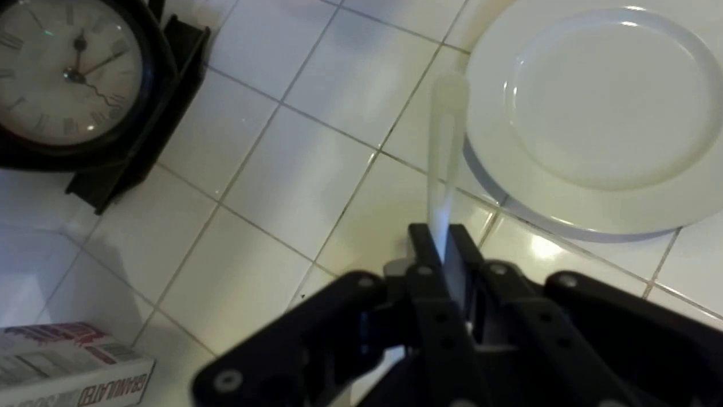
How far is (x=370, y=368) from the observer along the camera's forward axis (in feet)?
0.399

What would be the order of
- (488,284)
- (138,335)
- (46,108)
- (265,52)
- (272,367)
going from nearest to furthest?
(272,367) → (488,284) → (46,108) → (138,335) → (265,52)

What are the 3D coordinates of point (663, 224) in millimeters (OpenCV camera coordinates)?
(206, 15, 286)

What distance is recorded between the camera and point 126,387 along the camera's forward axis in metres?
0.351

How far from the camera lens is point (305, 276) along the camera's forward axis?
36.0 centimetres

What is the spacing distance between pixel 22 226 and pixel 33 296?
0.079 metres

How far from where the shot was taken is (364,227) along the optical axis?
0.356m

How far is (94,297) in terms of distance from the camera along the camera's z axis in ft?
1.349

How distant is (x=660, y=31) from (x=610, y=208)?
149 mm

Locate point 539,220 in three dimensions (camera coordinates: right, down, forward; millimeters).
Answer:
(136, 13, 321)

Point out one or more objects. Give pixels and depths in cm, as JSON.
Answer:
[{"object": "plate", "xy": [615, 113], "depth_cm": 31.9}, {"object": "printed box", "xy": [69, 364], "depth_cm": 31.4}, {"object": "spoon", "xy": [448, 101], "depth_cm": 17.3}]

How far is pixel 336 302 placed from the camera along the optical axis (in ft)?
0.362

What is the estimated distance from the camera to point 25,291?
1.422 ft

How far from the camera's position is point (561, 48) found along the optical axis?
0.340 metres

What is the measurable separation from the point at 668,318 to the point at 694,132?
10.58 inches

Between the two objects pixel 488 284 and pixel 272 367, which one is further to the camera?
pixel 488 284

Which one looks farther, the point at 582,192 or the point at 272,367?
the point at 582,192

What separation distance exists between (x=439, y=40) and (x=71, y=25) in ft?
0.966
